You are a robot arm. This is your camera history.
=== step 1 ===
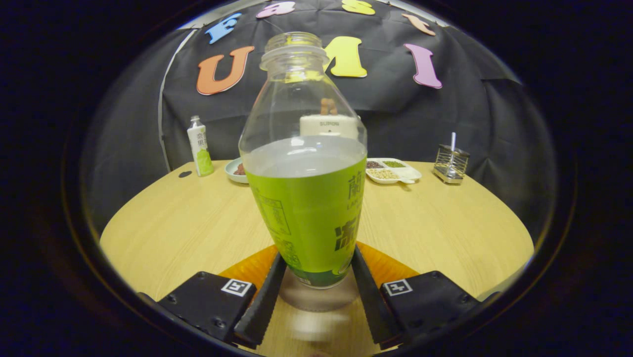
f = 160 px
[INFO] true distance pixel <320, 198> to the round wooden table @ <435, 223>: 0.236 m
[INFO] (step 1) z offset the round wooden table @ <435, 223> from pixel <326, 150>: 0.135 m
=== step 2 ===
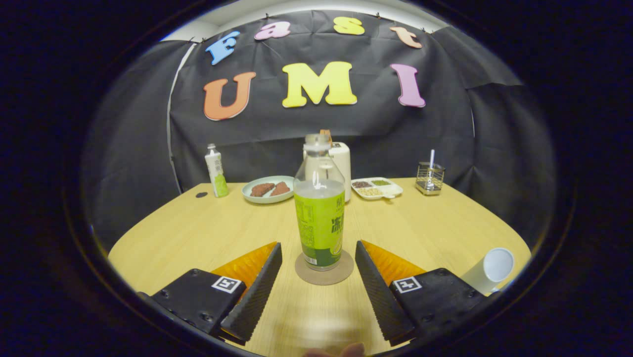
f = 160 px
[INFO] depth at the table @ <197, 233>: 0.266 m
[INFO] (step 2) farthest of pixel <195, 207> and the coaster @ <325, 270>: pixel <195, 207>
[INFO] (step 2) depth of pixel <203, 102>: 0.562 m
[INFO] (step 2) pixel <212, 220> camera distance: 0.331 m
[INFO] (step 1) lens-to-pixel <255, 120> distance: 0.062 m
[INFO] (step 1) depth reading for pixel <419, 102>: 0.480 m
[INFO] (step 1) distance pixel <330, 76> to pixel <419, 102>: 0.376 m
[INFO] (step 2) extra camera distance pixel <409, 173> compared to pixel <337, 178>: 0.529 m
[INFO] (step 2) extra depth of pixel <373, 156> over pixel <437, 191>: 0.259 m
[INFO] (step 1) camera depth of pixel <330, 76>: 0.464 m
